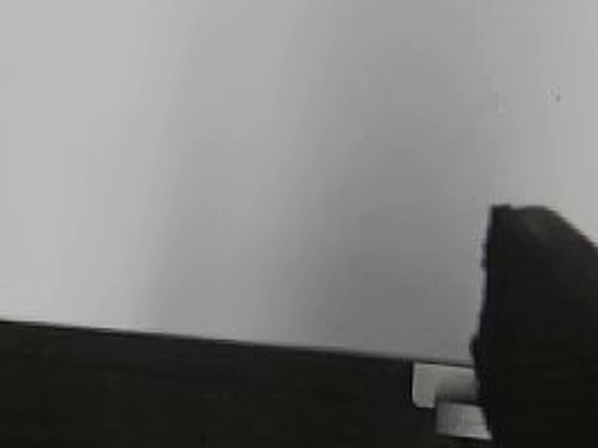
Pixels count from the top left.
> nearer the camera? the spot at pixel [458, 145] or the spot at pixel [44, 412]
That's the spot at pixel [458, 145].
> dist the spot at pixel [44, 412] to the spot at pixel [458, 145]? Use metres.
~0.808 m
> Kindly provide the distance between the spot at pixel [214, 102] and the spot at pixel [492, 143]. Use metres.
My estimate is 0.092 m.
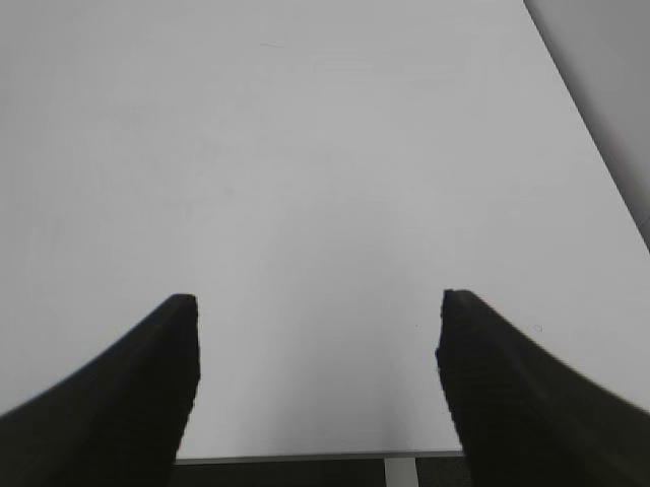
> nearer the camera? the spot at pixel [322, 83] or the spot at pixel [480, 188]
That's the spot at pixel [480, 188].
> dist the spot at pixel [480, 188] to the spot at pixel [584, 44]? Use metres.
~0.237 m
> Kindly provide the distance between the spot at pixel [214, 122] and the spot at pixel [322, 83]. Use metres.
My estimate is 0.126 m.
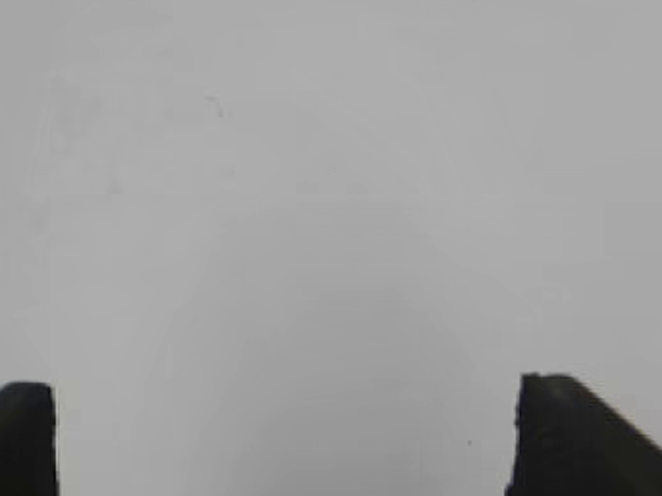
> nearer the camera? the spot at pixel [297, 214] or the spot at pixel [547, 66]
That's the spot at pixel [297, 214].
> dist the spot at pixel [222, 129] to the spot at pixel [547, 66]? Use metres.
~0.180 m
> Kindly provide the distance between the spot at pixel [499, 400] and the spot at pixel [297, 214]. Use metres.
My estimate is 0.127 m.
